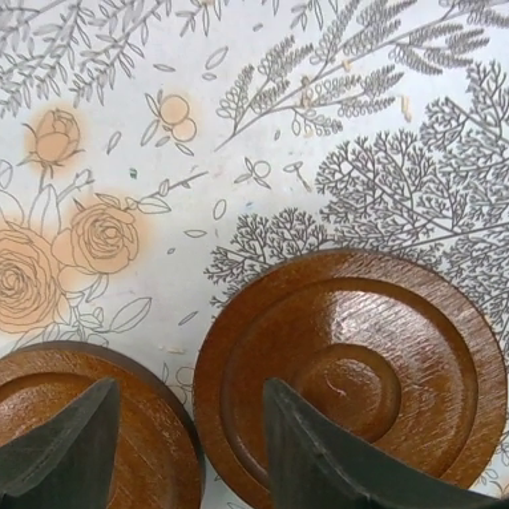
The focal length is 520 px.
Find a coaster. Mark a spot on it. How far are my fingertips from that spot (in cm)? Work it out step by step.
Where the fingertips would meet: at (189, 392), depth ≈ 14.9 cm
Coaster: at (382, 344), depth ≈ 18.1 cm
Ahead = object depth - fingertip depth = 18.1 - 14.9 = 3.2 cm
Right of the fingertips ≈ 6.6 cm
Down from the fingertips ≈ -1.2 cm
Distance = √(ahead² + right² + down²) = √(3.2² + 6.6² + (-1.2)²) = 7.4 cm
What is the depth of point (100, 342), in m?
0.206
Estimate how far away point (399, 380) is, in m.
0.183
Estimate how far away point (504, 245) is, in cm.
17.6
